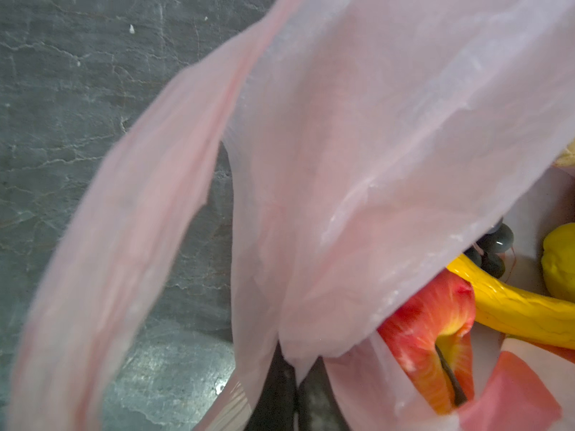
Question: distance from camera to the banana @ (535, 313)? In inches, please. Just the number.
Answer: 5.6

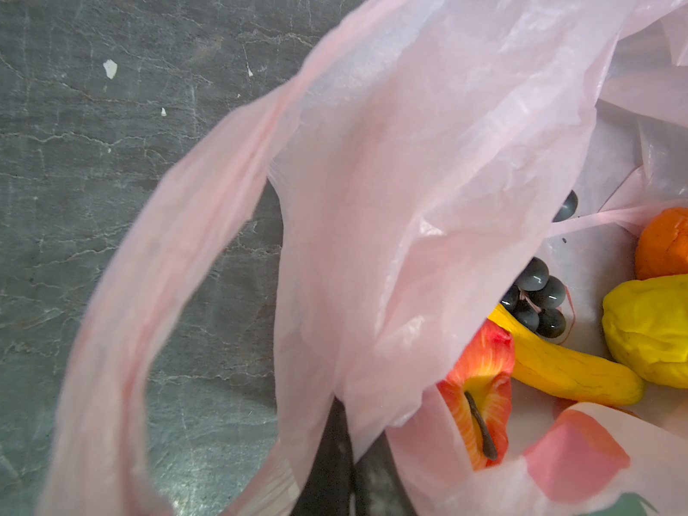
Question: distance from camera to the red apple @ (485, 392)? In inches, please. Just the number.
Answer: 5.0

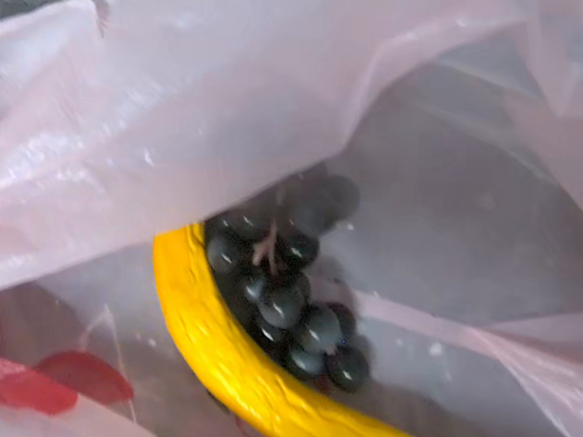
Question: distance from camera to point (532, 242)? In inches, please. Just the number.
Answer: 10.5

